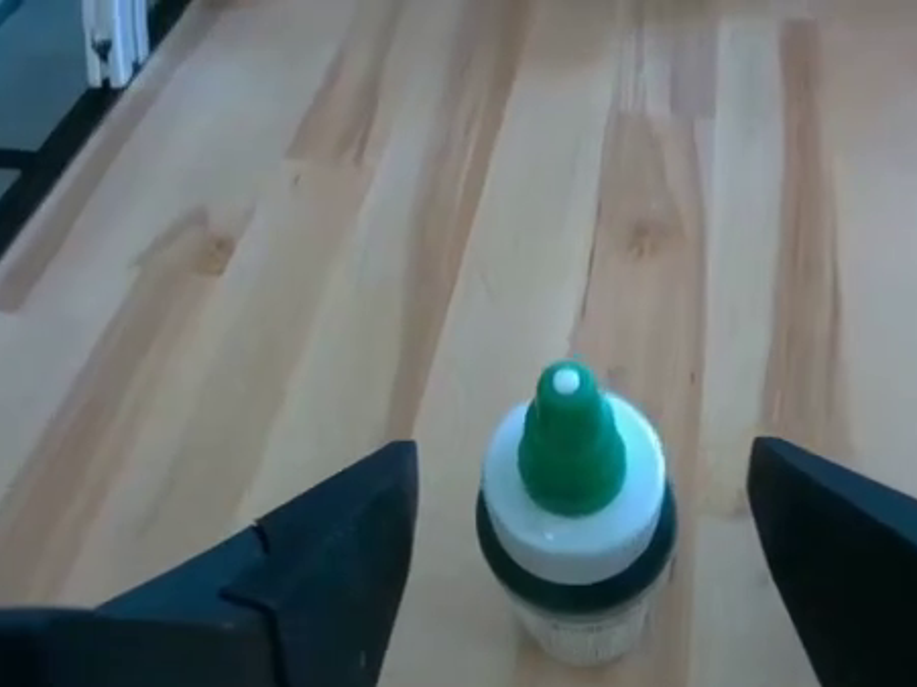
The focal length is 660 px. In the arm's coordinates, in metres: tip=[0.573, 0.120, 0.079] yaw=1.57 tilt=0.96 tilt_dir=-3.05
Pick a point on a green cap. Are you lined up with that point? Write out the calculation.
Green cap: at (570, 448)
Where the gripper would land if lowered straight down: (602, 476)
Gap right in the picture ≈ -0.003 m
Gap up in the picture ≈ -0.008 m, after correcting for the viewing angle (in raw pixels, the point is above the landing spot)
Picture right, in the arm's axes = (cos(yaw), sin(yaw)) = (cos(1.57), sin(1.57)) = (0.001, 1.000)
Picture up, in the arm's axes = (-sin(yaw), cos(yaw)) = (-1.000, 0.001)
Move = gap right * picture right + gap up * picture up = -0.003 * (0.001, 1.000) + (-0.008) * (-1.000, 0.001) = (0.008, -0.003) m
Target = tip + move = (0.573, 0.120) + (0.008, -0.003) = (0.581, 0.117) m
Distance to move = sqrt(0.008^2 + (-0.003)^2) = 0.009 m
Lined up (within 0.02 m)? 0.009 < 0.02, so yes
